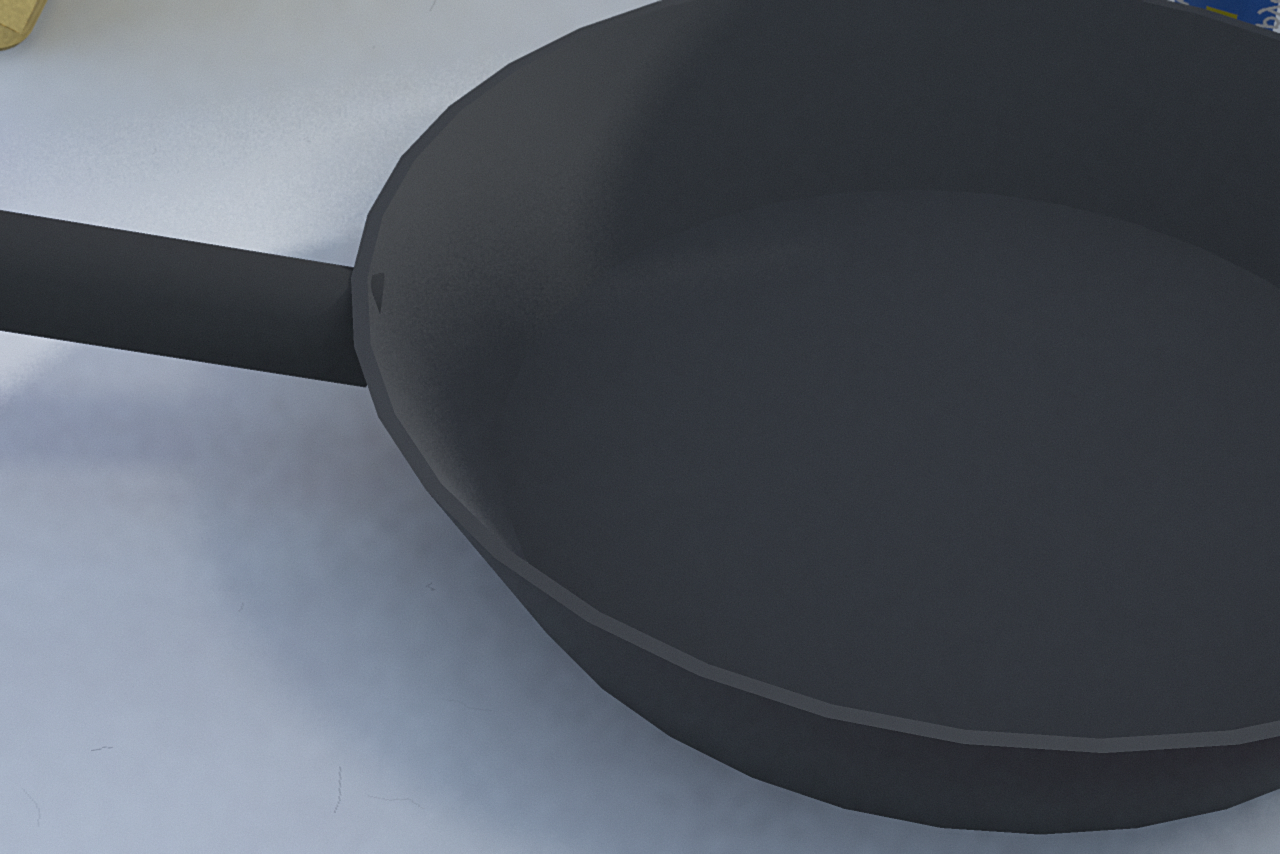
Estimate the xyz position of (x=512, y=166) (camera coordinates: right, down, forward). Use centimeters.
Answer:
(-2.6, -5.4, 52.5)

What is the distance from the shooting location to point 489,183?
0.519m

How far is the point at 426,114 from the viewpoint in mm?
598

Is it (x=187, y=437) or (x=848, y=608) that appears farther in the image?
(x=187, y=437)

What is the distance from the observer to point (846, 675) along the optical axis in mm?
451

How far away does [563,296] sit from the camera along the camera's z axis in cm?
53.4

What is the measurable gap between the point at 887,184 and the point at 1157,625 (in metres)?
0.146

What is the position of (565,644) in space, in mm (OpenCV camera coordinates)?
(-13, 37, 437)

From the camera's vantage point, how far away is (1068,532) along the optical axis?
1.582 feet

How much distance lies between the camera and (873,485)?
1.612 feet

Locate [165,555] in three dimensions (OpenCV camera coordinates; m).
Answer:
(-0.089, 0.024, 0.476)

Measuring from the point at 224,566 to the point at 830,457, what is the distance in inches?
4.69

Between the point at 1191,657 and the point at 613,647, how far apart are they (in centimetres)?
11.5

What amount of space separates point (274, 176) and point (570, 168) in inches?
3.07

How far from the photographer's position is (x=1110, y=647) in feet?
1.503

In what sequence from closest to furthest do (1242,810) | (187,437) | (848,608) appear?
(1242,810)
(848,608)
(187,437)

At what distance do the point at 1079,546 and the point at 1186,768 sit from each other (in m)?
0.090

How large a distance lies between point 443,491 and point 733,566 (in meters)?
0.072

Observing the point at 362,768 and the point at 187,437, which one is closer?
the point at 362,768

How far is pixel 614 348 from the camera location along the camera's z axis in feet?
1.715

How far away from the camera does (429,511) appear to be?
19.20 inches

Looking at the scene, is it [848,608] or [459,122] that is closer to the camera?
[848,608]

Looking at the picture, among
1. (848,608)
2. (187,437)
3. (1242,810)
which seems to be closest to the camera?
(1242,810)
